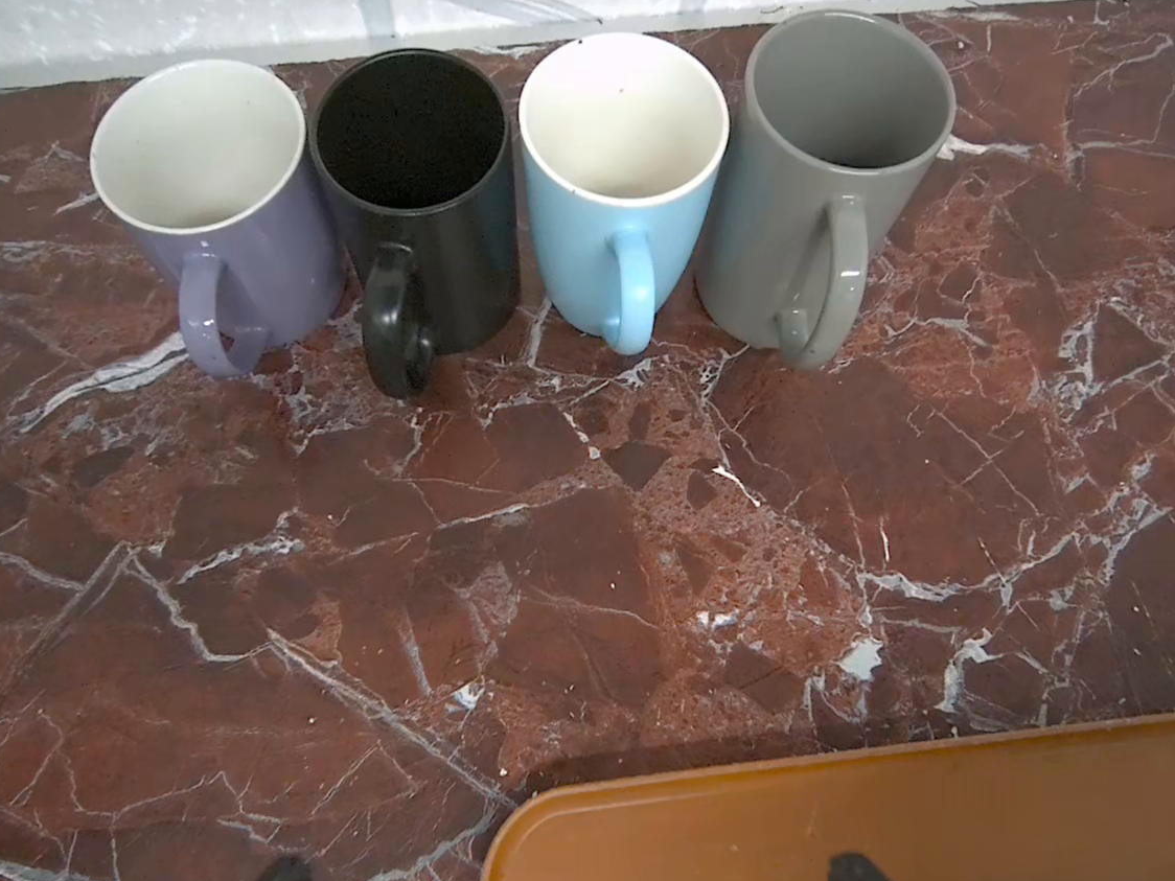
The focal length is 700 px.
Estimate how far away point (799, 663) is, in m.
0.309
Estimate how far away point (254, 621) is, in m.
0.310
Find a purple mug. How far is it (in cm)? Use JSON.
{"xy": [201, 166], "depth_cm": 32.7}
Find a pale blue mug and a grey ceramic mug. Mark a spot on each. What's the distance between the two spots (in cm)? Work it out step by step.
Pale blue mug: pixel (619, 105), depth ≈ 30.8 cm
Grey ceramic mug: pixel (849, 96), depth ≈ 29.8 cm
Offset across the image ≈ 9.7 cm
Depth offset = 30.8 − 29.8 = 1.0 cm
Distance = √(offset across the image² + depth offset²) = √(9.7² + 1.0²) = 9.8 cm
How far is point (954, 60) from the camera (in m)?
0.435
